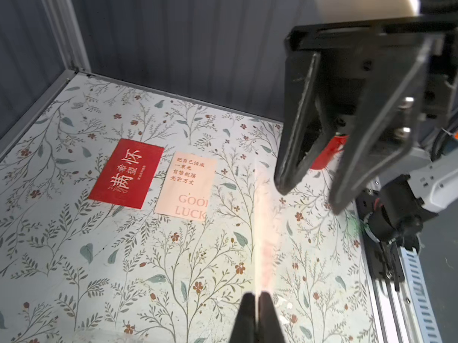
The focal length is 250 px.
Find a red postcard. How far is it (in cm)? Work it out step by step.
Position in the image: (130, 168)
Edge pixels: (114, 203), (139, 142)
Apparent size = √((139 − 114)² + (203 − 142)²) = 66 px
Physical size ≈ 13.5 cm
Distance = focal length × physical size / apparent size = 250 × 13.5 / 66 = 51.1 cm
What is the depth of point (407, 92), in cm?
11.6
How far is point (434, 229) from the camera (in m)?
0.613
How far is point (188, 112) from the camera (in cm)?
63.6
